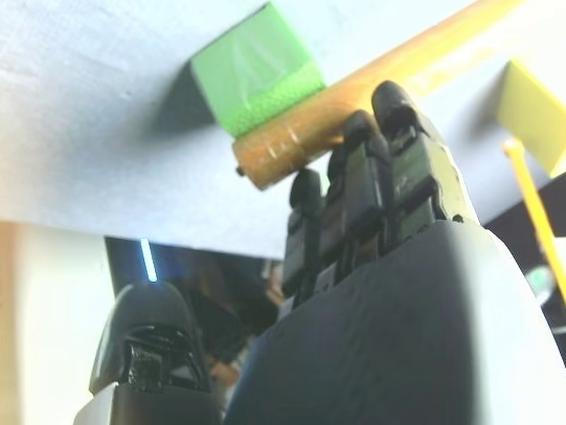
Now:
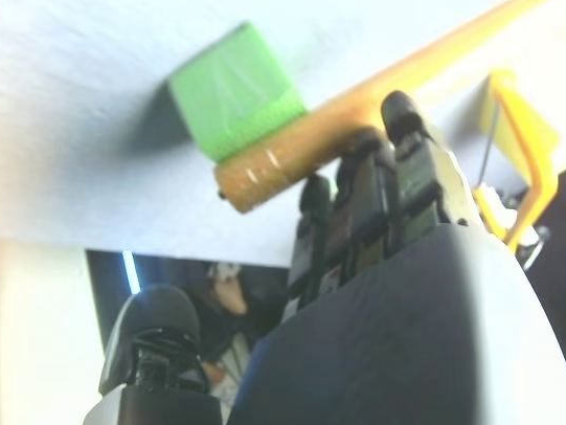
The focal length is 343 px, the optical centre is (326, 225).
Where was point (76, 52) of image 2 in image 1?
[104, 32]
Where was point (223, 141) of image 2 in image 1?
[242, 115]
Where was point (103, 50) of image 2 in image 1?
[129, 30]
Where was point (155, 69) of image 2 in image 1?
[179, 51]
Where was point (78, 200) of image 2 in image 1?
[103, 184]
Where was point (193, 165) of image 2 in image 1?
[212, 150]
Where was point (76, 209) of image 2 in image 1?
[100, 194]
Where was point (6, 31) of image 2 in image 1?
[39, 10]
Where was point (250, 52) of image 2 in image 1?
[270, 31]
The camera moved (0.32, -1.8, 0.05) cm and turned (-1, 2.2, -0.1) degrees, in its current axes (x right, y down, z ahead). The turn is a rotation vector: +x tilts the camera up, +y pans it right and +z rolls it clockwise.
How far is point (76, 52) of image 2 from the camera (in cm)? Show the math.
In image 1: (104, 32)
Lens distortion: small
Without the rotation = (104, 32) rotated by (1, -2.2, 0.1) degrees = (83, 18)
Shift in y = 18 - 52 = -34 px
Pixels from centre = 18 - 225 = -207 px
Depth = (focal length * move down - pixels from centre * move ahead) / shift = (343 * (-1.8) - (-207) * 0.05) / (-34) = (-617.4 - (-10.35)) / (-34) = -607.05 / (-34) = 17.9 cm
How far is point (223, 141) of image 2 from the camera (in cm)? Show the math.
In image 1: (242, 115)
Lens distortion: small
Without the rotation = (242, 115) rotated by (1, -2.2, 0.1) degrees = (228, 107)
Shift in y = 107 - 141 = -34 px
Pixels from centre = 107 - 225 = -118 px
Depth = (focal length * move down - pixels from centre * move ahead) / shift = (343 * (-1.8) - (-118) * 0.05) / (-34) = (-617.4 - (-5.9)) / (-34) = -611.5 / (-34) = 18.0 cm
